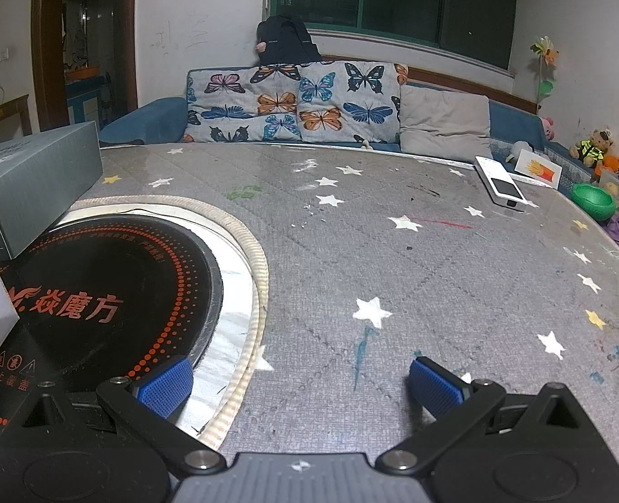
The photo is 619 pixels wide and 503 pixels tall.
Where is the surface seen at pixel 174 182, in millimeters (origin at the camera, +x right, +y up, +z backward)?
(-143, 76, -335)

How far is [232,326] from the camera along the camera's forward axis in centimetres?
18.1

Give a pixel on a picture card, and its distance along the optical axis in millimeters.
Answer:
(539, 168), 1603 millimeters

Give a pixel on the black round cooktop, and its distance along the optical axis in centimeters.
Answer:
(110, 302), 18.7 centimeters

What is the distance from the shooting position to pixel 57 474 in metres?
0.04

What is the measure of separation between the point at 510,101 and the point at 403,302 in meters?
2.58

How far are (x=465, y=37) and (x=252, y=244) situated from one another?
2930 millimetres

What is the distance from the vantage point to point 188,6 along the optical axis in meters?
1.50

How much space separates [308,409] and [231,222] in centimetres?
17.3

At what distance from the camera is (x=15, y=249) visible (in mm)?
206

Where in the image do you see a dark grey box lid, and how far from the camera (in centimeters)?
(20, 179), 20.7 centimeters

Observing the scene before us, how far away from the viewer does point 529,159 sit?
1648mm

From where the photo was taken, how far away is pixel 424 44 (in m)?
2.23

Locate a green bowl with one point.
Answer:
(594, 200)

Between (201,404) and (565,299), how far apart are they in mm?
271

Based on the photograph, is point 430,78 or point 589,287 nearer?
point 589,287

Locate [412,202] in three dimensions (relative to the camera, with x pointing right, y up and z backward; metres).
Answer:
(0.103, 0.050, -0.326)

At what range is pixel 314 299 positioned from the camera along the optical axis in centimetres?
19.6

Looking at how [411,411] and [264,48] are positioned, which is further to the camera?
[264,48]

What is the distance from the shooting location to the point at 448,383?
9.9 centimetres

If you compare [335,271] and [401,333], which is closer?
[401,333]
